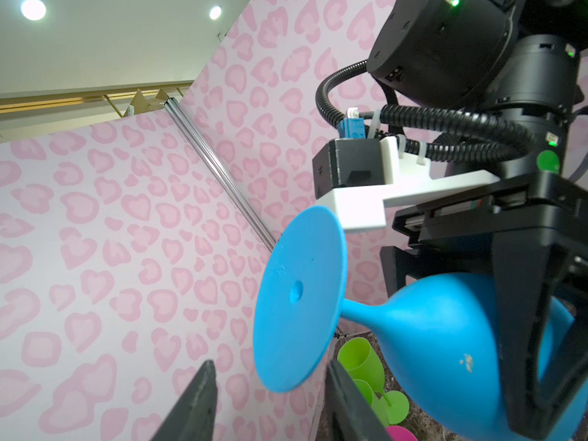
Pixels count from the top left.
[request] Trimming the image from the bottom edge upward, which of the pink cup or the thin blue disc stays visible longer?
A. the thin blue disc
B. the pink cup
[reply] A.
[request] If someone said the camera shows the pink cup on the gripper's left, would you disagree or agree?
A. agree
B. disagree
[reply] B.
[request] If a cloth were dragged sideways across the view toward the left, which would be the final one it met, the pink cup or the thin blue disc?
A. the thin blue disc
B. the pink cup
[reply] A.
[request] Does a band rising from the image's bottom edge touch the pink cup before it touches the thin blue disc?
A. no
B. yes
[reply] B.
[request] For the pink cup and the thin blue disc to be equally far from the camera by moving only the pink cup, should the pink cup go away from the camera or toward the camera?
A. toward the camera
B. away from the camera
[reply] A.
[request] Raising the minimum range of a depth filter until one of the thin blue disc or the pink cup is dropped, which goes first?
A. the pink cup
B. the thin blue disc
[reply] B.
